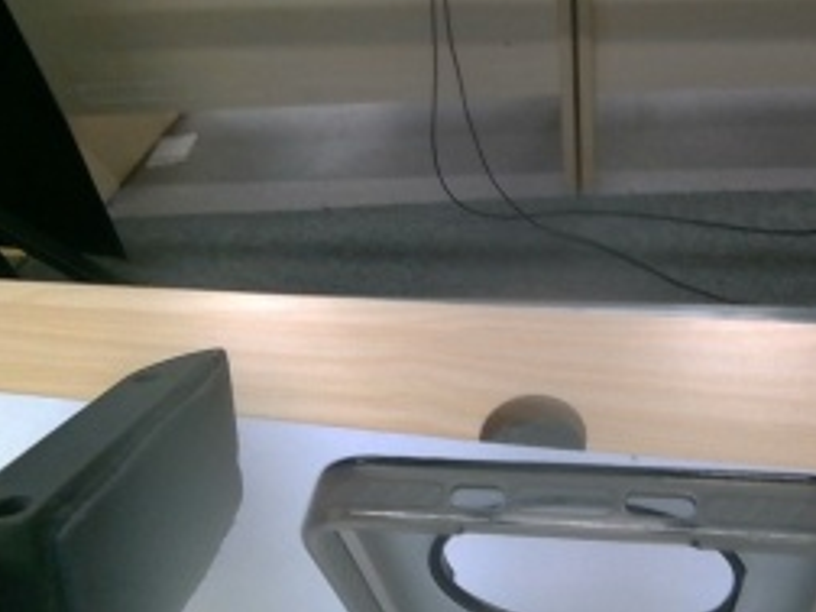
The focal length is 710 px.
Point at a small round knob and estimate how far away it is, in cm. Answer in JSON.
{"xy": [529, 419], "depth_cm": 34.0}
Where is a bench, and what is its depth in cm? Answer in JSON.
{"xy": [435, 361], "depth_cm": 36.5}
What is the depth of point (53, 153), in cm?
119.5
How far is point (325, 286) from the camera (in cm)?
149.6
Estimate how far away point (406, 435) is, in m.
0.309
